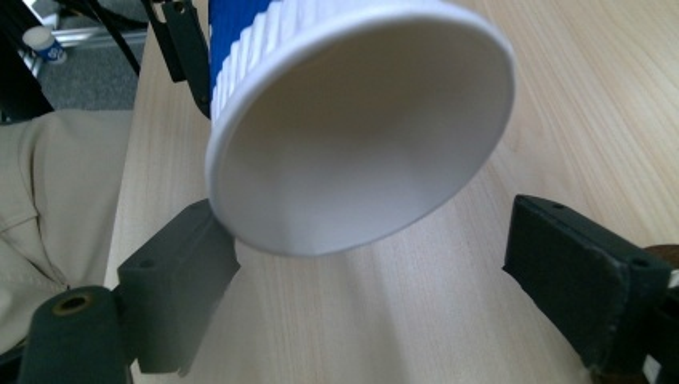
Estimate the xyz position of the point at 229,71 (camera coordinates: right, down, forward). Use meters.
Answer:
(-0.024, -0.027, 0.078)

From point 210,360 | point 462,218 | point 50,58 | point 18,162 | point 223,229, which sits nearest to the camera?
point 223,229

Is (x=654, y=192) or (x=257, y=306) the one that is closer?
(x=257, y=306)

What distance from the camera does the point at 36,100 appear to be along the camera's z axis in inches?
16.76

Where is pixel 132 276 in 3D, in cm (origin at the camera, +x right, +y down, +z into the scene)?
(-3.7, 1.5, 6.1)

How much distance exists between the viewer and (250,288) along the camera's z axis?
175 mm

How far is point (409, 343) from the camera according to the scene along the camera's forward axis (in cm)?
16.4

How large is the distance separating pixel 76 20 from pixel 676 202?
5.269ft

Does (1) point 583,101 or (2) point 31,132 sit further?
(2) point 31,132

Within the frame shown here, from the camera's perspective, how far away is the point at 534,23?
0.273 meters

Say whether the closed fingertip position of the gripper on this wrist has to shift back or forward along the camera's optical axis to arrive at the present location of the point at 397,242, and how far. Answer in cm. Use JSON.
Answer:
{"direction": "forward", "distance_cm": 7.5}

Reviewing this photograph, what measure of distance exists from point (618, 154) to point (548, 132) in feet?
0.141

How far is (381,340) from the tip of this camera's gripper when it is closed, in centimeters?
8.3

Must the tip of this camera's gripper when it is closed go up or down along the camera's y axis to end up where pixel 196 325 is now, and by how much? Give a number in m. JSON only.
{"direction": "down", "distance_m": 0.021}

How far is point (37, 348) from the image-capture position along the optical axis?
51 millimetres

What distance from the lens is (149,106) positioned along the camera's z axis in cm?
23.0

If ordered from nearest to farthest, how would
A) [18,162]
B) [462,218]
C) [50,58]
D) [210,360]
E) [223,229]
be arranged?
[223,229], [210,360], [462,218], [18,162], [50,58]

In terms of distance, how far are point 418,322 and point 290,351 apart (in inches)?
2.46

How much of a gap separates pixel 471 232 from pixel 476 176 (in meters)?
0.036

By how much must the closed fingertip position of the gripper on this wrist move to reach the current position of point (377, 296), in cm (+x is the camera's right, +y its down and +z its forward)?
(1.0, 4.6, 6.2)

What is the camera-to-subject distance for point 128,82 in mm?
1109

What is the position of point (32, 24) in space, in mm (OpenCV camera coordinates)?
(-977, -532, 1106)

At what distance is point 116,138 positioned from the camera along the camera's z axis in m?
0.317

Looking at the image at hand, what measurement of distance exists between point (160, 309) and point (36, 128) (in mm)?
342

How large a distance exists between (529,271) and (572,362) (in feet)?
0.375

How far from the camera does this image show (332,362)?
0.524 feet

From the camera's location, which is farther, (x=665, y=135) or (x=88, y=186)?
(x=88, y=186)
